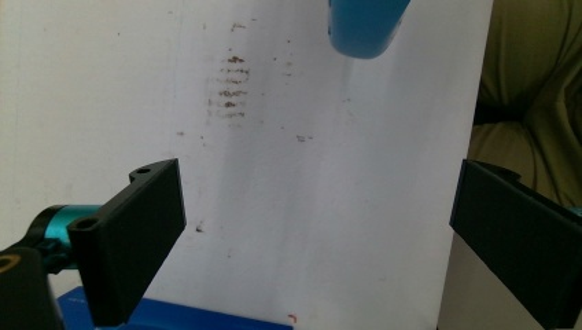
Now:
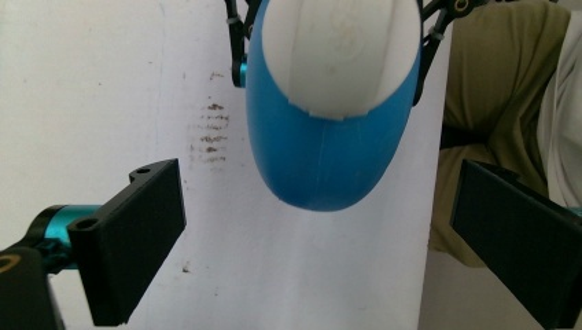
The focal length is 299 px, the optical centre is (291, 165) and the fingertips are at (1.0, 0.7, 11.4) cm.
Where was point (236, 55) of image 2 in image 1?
out of view
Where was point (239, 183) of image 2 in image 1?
[257, 141]
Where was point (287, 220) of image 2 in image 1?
[307, 182]
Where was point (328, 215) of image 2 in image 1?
[350, 177]
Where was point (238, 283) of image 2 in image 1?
[252, 246]
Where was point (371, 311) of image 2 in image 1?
[391, 283]
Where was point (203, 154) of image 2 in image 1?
[222, 109]
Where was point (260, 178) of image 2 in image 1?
[279, 137]
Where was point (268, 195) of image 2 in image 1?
[287, 155]
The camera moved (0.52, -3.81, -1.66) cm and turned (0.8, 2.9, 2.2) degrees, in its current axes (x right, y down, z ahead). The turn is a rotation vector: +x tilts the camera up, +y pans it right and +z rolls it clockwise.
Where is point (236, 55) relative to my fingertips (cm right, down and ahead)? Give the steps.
Same point in image 1: out of view, so can't triangulate
Depth by eye ≈ 14.8 cm
Right of the camera = (x - centre x) · depth / focal length = (236 - 291) · 14.8 / 299 = -2.7 cm
Down from the camera = (y - centre y) · depth / focal length = (55 - 165) · 14.8 / 299 = -5.4 cm
Offset = (right, down, depth) - fingertips = (-2.7, -5.4, 14.8) - (1.0, 0.7, 11.4) = (-3.7, -6.1, 3.4) cm
Between the fingers? no
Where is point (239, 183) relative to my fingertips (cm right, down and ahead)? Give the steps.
Same point in image 1: (257, 141)
Lens distortion: small
Corrected for the turn = (257, 141) rotated by (-0.8, -2.9, -2.2) degrees = (241, 147)
Shift in y = 147 - 183 = -36 px
Pixels from centre = 147 - 165 = -18 px
Depth = (focal length · move down - pixels from centre · move ahead) / shift = (299 · (-3.81) - (-18) · (-1.66)) / (-36) = (-1139.19 - 29.88) / (-36) = -1169.07 / (-36) = 32.5 cm
Right of the camera = (x - centre x) · depth / focal length = (239 - 291) · 32.5 / 299 = -5.7 cm
Down from the camera = (y - centre y) · depth / focal length = (183 - 165) · 32.5 / 299 = 2.0 cm
Offset = (right, down, depth) - fingertips = (-5.7, 2.0, 32.5) - (1.0, 0.7, 11.4) = (-6.7, 1.3, 21.1) cm
Between the fingers? no
